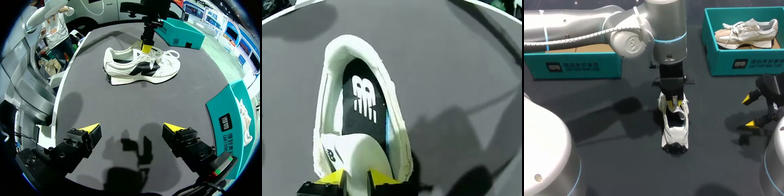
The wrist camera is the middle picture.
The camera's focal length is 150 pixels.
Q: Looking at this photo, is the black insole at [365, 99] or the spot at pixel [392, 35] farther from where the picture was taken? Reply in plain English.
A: Seen from the camera, of the black insole at [365, 99] and the spot at pixel [392, 35] the further one is the spot at pixel [392, 35].
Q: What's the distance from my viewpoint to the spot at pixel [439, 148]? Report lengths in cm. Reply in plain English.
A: In this image, the depth of the spot at pixel [439, 148] is roughly 20.9 cm.
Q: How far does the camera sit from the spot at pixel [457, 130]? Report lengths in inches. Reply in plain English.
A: Relative to the camera, the spot at pixel [457, 130] sits at a depth of 8.6 in.
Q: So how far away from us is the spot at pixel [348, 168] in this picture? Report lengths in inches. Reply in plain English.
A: Seen from the camera, the spot at pixel [348, 168] lies at a depth of 3.9 in.
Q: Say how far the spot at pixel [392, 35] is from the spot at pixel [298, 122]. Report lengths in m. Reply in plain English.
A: The direct distance between the spot at pixel [392, 35] and the spot at pixel [298, 122] works out to 0.230 m.
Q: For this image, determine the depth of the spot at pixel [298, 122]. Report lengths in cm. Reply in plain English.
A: Relative to the camera, the spot at pixel [298, 122] sits at a depth of 20.0 cm.
